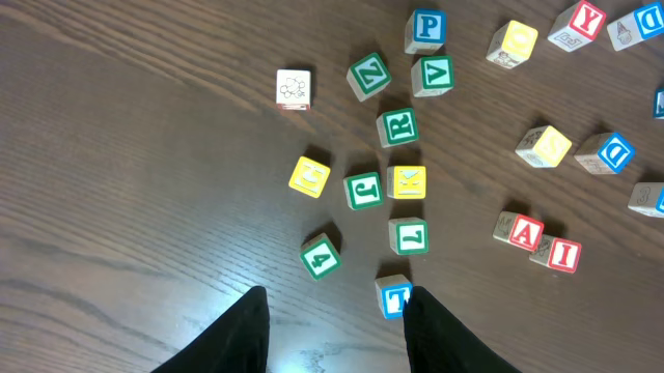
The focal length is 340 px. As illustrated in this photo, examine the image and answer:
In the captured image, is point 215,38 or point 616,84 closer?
point 215,38

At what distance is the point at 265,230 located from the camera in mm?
335

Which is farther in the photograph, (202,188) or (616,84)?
(616,84)

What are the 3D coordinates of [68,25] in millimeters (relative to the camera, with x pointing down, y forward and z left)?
(-153, 316, 252)

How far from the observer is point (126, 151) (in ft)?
1.06

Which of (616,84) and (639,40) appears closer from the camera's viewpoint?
(639,40)

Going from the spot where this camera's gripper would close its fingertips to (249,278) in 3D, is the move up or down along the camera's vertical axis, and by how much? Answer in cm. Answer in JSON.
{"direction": "down", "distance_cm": 5.7}

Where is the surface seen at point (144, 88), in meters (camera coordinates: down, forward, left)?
(-0.095, 0.323, 0.183)

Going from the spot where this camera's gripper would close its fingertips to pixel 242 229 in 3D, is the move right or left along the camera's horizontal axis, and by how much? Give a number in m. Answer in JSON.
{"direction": "left", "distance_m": 0.090}

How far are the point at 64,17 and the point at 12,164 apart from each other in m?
0.15

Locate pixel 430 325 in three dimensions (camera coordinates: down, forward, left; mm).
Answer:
(30, 73, -21)

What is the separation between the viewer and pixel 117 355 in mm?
329

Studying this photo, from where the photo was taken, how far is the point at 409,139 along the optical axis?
12.25 inches

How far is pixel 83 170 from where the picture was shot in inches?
12.63

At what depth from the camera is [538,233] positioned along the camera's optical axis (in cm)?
32.3

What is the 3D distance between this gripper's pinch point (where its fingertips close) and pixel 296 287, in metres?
0.26

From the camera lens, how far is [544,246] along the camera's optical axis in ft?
1.10

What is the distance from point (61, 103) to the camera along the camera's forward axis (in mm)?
318

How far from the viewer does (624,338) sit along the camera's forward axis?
0.36m

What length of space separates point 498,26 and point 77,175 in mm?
445

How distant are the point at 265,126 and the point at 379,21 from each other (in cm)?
15.6

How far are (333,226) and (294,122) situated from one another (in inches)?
4.34

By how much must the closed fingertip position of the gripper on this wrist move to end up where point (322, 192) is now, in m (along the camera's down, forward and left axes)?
(-0.028, 0.242, 0.011)

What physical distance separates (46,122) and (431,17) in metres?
0.38

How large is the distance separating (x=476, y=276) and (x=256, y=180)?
247mm
